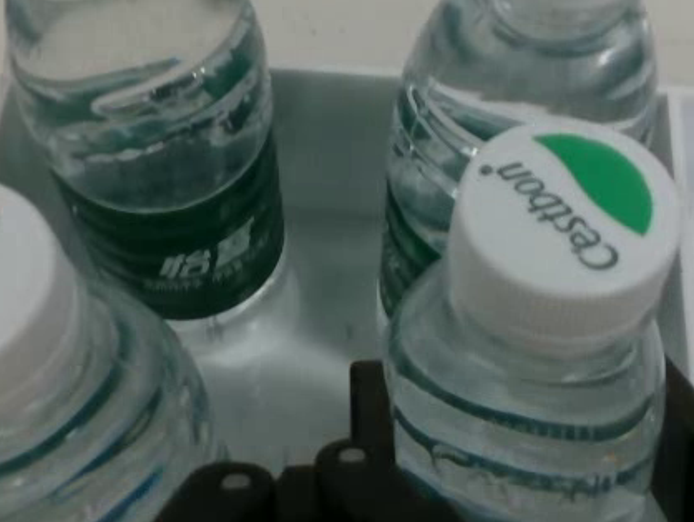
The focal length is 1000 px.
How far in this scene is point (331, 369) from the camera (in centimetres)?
33.0

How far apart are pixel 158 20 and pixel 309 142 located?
0.374ft

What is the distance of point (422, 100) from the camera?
0.219 m

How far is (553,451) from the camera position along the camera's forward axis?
0.527ft

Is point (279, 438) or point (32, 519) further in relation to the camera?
point (279, 438)

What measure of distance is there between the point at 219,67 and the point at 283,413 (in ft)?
0.441

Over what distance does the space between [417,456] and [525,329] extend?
39 mm

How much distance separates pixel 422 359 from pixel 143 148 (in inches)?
3.82

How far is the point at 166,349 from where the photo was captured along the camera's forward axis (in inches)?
7.25

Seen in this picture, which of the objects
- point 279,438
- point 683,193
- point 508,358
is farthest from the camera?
point 279,438

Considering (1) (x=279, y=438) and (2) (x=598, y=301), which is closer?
(2) (x=598, y=301)

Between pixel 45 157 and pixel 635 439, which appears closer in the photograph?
pixel 635 439

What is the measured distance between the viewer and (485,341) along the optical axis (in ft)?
0.503

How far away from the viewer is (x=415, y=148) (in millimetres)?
227

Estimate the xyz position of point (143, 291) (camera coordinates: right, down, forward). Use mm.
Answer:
(-57, 9, 282)

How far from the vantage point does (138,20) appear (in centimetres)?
21.2

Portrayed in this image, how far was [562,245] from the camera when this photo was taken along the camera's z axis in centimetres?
14.2

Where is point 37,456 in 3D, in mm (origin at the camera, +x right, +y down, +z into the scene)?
(-49, 31, 158)

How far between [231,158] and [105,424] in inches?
3.82

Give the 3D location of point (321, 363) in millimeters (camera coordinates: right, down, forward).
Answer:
(-9, 34, 331)

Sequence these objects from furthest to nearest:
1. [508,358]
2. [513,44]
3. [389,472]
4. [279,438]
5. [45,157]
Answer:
1. [279,438]
2. [45,157]
3. [513,44]
4. [508,358]
5. [389,472]

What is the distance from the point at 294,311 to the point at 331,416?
3.9 centimetres

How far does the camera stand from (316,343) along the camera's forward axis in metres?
0.334
